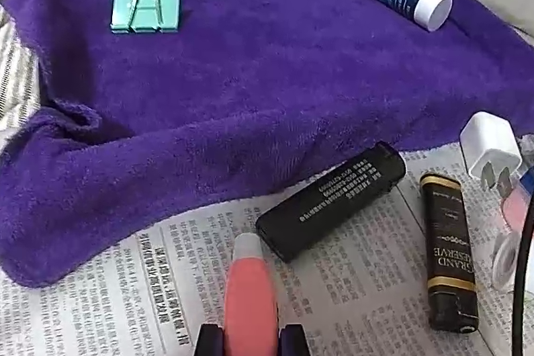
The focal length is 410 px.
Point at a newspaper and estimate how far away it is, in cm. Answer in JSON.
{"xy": [19, 302], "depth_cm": 13.8}
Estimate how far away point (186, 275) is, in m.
0.154
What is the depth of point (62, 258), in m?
0.142
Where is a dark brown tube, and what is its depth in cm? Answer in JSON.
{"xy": [449, 259], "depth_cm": 15.8}
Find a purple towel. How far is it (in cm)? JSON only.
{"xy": [256, 88], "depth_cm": 20.9}
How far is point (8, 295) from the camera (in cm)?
13.8
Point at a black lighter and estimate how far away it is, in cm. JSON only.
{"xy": [330, 201], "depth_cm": 16.7}
